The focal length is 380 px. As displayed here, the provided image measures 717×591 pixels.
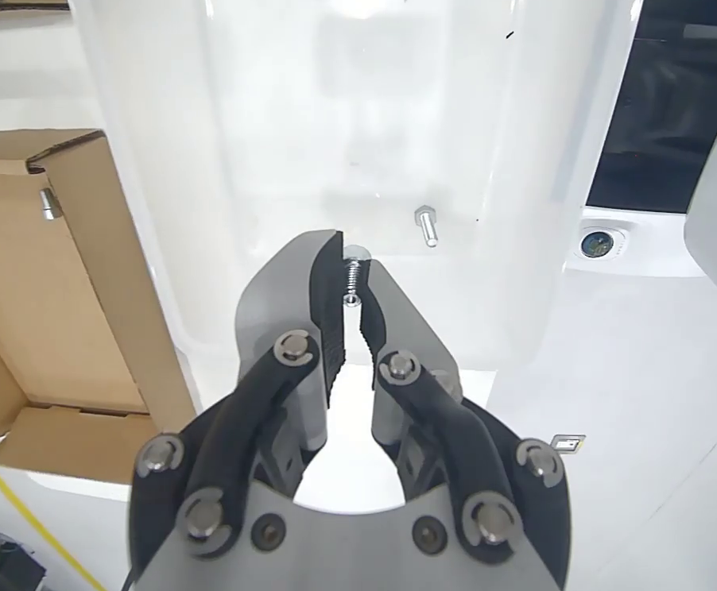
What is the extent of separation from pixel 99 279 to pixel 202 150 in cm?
10.7

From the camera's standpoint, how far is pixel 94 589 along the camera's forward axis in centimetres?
304.9

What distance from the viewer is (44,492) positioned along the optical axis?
2040mm

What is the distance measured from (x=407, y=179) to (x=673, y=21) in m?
0.182

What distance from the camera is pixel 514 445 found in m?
0.082

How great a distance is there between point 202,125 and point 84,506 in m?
2.724

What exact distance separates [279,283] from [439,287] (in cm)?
21.1

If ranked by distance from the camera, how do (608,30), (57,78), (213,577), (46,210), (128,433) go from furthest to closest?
(128,433) → (46,210) → (57,78) → (608,30) → (213,577)

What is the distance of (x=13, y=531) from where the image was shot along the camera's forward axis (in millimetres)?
2433

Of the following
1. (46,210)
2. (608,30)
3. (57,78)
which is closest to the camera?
(608,30)

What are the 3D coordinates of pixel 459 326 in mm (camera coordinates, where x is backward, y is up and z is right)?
(-320, -26, 84)

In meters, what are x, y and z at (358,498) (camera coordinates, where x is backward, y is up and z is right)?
(-0.498, -0.259, -0.001)

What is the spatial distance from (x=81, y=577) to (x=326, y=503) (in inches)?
148.18

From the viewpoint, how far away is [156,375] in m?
0.317

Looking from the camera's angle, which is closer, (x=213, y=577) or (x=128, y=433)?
(x=213, y=577)

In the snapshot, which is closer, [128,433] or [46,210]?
[46,210]

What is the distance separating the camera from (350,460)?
445 millimetres

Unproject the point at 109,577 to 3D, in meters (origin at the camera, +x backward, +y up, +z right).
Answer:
(-2.802, -2.141, -1.880)

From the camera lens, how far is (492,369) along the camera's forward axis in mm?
352

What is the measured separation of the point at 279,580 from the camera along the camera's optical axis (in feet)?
0.181

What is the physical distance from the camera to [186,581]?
0.055 metres

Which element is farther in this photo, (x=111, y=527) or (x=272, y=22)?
(x=111, y=527)

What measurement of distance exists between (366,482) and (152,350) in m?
0.305
